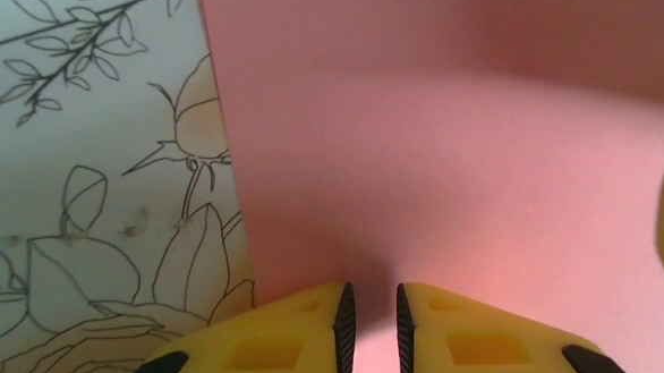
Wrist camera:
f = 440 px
Determine whether the sheet near (476, 94) is within 20mm of the end-effector fingertips. Answer in JSON.
Answer: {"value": false}
